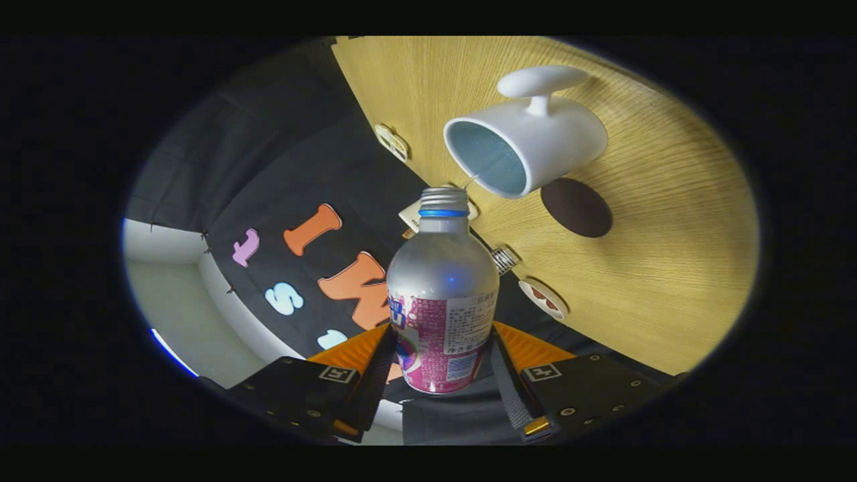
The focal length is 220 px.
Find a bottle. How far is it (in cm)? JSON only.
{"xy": [442, 273], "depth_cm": 10.1}
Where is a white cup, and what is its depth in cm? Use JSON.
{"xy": [522, 141], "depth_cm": 9.7}
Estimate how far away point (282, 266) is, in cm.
86.0
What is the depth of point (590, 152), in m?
0.109
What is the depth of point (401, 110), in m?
0.370
